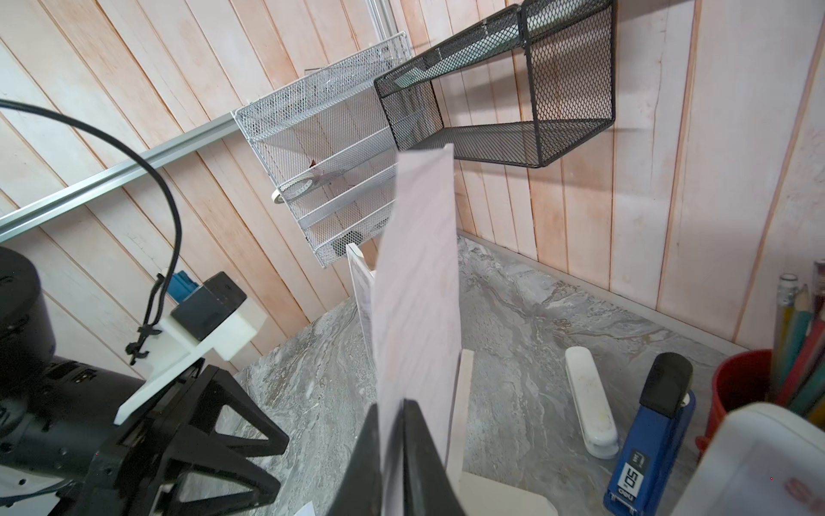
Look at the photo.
Tell me the gap between the fingertips and the blue stapler at (647, 440). Use inches. Roughly is fine. -> Approximately 12 inches
Relative to my fingertips, how far to the side is the red pencil cup at (736, 388) (inches)? Roughly is fine. -> Right: 11 inches
How distant is the white stapler at (589, 402) from the gripper fingertips (inches)? Roughly is fine. -> Approximately 12 inches
After a 9 inches push forward along its pointing axis, is the end effector still shy of the red pencil cup at (736, 388)? -> No
